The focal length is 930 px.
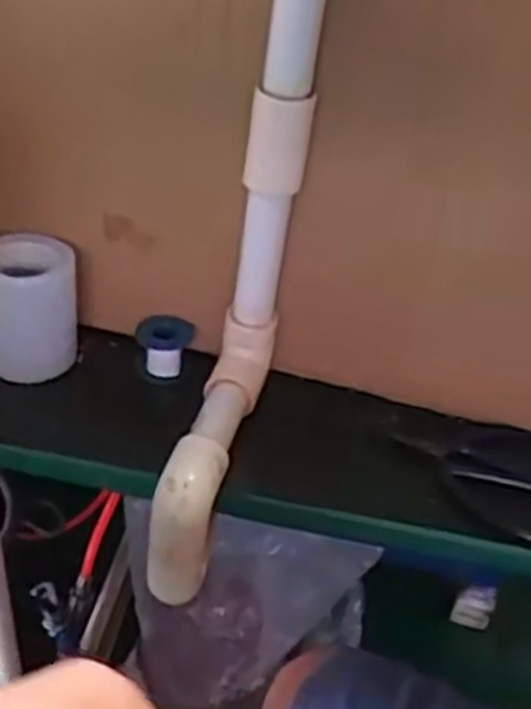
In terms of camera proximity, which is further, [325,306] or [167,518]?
[325,306]

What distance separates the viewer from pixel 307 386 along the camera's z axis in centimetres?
50.5

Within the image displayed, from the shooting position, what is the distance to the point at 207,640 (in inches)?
38.13

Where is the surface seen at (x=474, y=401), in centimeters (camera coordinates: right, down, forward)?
(10.6, 2.5, 48.8)

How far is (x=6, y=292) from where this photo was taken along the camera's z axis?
0.455m

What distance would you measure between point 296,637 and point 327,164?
0.700 metres

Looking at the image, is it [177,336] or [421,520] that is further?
[177,336]

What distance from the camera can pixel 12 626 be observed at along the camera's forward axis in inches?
26.66

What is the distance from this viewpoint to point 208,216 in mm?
461

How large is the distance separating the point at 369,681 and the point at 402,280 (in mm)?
271

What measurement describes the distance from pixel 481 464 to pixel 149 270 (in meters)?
0.194

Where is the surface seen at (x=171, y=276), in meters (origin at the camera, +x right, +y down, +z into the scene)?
(-0.049, -0.040, 0.489)

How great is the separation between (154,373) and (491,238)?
0.594ft

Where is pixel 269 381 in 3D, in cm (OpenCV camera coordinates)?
(0.2, 1.4, 49.4)

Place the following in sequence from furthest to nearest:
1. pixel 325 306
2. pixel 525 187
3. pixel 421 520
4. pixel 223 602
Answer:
pixel 223 602, pixel 325 306, pixel 421 520, pixel 525 187

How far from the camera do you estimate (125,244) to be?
19.08 inches

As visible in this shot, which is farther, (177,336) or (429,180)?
(177,336)

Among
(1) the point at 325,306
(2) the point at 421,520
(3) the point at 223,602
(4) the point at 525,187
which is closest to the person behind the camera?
(4) the point at 525,187

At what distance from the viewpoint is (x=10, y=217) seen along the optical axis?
0.493 metres

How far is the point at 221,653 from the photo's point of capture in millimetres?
977

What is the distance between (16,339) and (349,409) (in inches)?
6.90

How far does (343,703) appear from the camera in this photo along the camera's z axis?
56.2 cm

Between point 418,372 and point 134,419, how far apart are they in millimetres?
147
